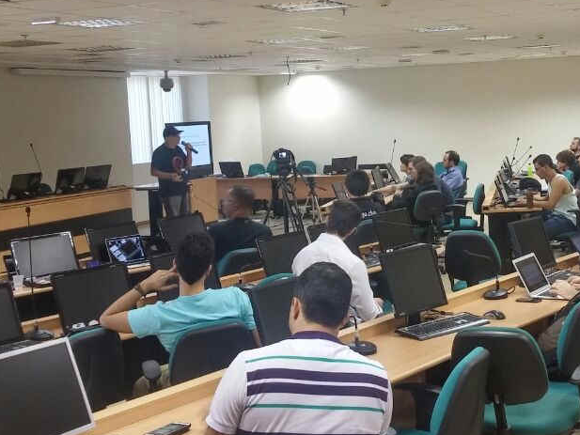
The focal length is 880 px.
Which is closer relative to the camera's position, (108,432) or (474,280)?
(108,432)

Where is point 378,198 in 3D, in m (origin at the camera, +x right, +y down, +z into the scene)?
(1.15, -0.24, 11.41)

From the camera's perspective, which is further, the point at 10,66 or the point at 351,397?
the point at 10,66

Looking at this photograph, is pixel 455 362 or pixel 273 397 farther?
pixel 455 362

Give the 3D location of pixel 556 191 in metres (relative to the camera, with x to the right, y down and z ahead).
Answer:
(2.72, -0.26, 8.80)

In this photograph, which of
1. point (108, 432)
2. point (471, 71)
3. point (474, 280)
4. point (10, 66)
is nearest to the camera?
point (108, 432)

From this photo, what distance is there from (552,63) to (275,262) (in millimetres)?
12679

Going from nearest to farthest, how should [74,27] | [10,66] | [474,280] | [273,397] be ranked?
[273,397], [474,280], [74,27], [10,66]

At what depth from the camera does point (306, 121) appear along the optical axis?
19.9 meters

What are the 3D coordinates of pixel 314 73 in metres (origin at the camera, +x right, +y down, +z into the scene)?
(0.55, -3.18, 19.46)

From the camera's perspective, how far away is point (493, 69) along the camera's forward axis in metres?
17.7

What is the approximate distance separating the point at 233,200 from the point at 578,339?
138 inches

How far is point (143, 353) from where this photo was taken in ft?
17.9

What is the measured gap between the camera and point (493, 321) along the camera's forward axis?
4650 mm

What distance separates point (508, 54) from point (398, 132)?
3597 mm

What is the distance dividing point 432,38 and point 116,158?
714cm

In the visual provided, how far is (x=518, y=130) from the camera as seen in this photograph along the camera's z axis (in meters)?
17.6

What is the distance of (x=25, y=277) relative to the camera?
683cm

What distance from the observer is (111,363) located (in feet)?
14.6

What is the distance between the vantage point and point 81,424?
3.12 meters

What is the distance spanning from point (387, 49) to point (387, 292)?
30.3 feet

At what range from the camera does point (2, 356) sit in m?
3.02

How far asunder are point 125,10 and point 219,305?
181 inches
